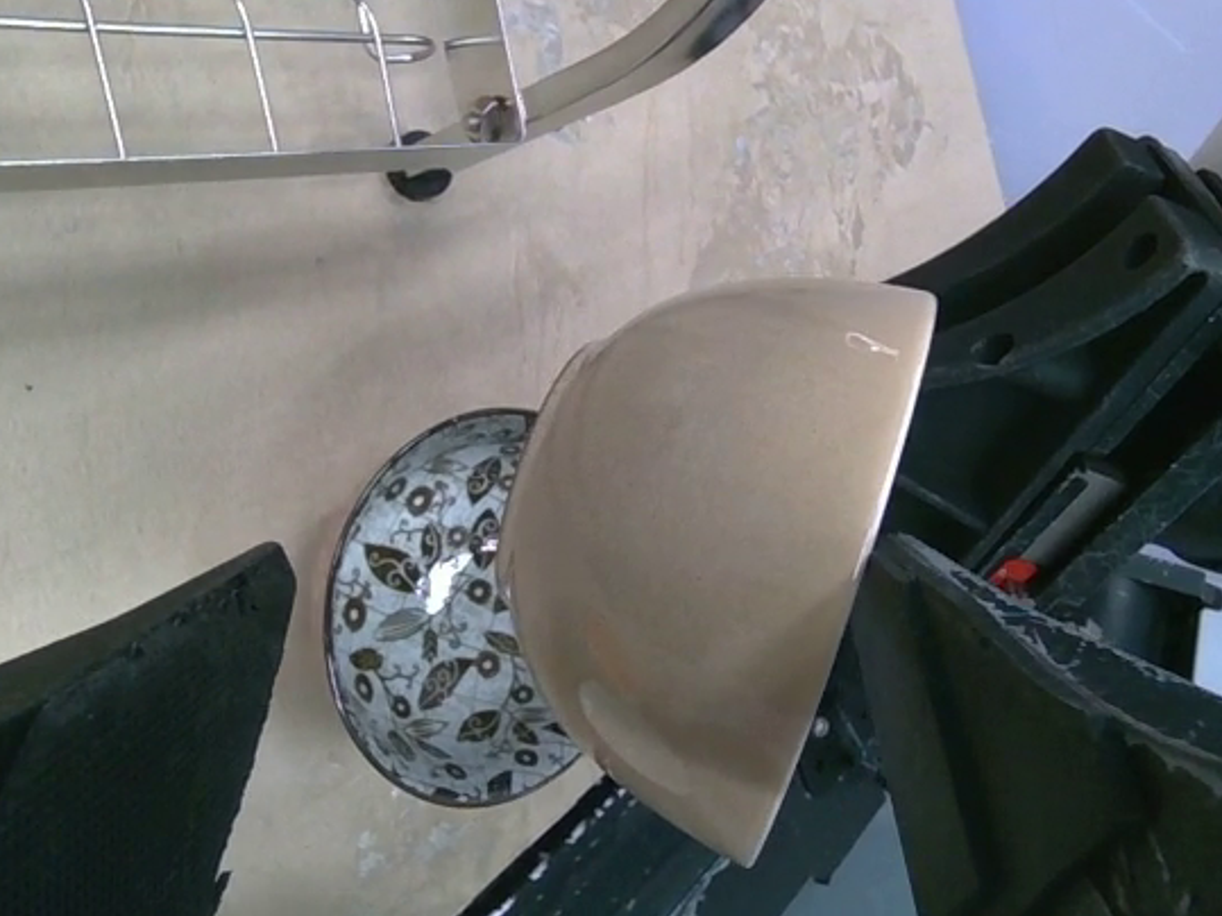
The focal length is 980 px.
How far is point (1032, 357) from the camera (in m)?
0.193
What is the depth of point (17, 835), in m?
0.077
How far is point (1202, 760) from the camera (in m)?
0.067
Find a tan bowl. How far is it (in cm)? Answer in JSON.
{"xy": [713, 445], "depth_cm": 15.4}
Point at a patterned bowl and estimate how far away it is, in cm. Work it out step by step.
Pixel: (452, 728)
Edge pixels: (417, 440), (466, 806)
Apparent size = sqrt((466 - 417)^2 + (806 - 440)^2) = 369 px
Actual size: about 11.0 cm
Depth = focal length * actual size / apparent size = 980 * 11.0 / 369 = 29.2 cm
